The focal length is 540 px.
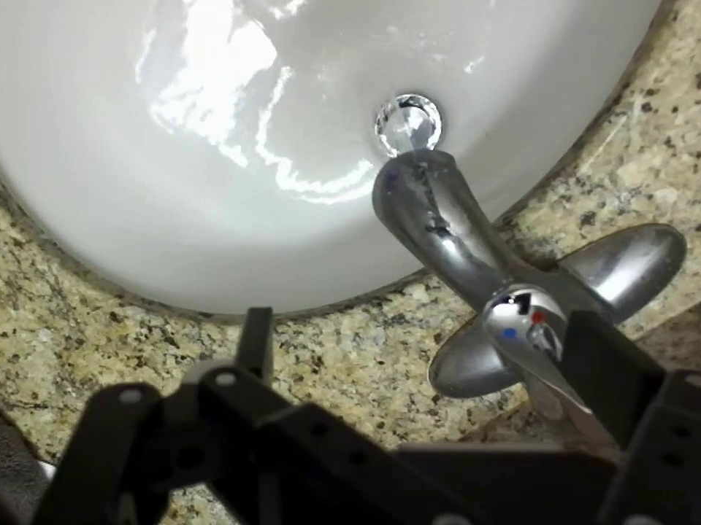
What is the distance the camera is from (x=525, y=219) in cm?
31.5

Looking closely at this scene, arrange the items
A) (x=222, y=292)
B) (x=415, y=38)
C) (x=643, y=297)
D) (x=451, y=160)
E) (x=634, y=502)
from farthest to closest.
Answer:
(x=222, y=292)
(x=643, y=297)
(x=415, y=38)
(x=451, y=160)
(x=634, y=502)

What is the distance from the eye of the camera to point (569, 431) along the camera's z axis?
323 millimetres

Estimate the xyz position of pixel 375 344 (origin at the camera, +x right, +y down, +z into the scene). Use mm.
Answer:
(16, 54, 352)

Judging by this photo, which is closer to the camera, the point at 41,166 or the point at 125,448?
the point at 125,448

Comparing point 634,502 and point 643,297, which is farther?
point 643,297

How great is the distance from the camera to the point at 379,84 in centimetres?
30.0

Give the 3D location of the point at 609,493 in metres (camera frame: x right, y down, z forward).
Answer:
(0.037, 0.033, 0.078)

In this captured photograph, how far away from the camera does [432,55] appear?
0.955 feet

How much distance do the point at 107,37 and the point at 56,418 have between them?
27.6cm

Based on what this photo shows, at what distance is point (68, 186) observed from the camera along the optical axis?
1.072 feet

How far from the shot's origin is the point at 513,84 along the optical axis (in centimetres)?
29.5

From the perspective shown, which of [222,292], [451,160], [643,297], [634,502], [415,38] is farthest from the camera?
[222,292]

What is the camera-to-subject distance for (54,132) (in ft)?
1.028

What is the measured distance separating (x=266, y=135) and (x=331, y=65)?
0.056 metres

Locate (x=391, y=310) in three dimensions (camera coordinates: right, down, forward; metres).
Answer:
(0.026, 0.030, 0.342)

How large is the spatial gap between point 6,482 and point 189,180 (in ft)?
0.881

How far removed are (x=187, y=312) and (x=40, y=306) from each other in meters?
0.099

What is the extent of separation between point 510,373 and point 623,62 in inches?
7.21

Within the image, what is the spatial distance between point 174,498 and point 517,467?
39.6cm

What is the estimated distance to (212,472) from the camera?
114 millimetres

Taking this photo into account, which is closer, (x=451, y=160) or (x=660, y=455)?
(x=660, y=455)

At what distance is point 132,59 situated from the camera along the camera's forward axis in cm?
29.7
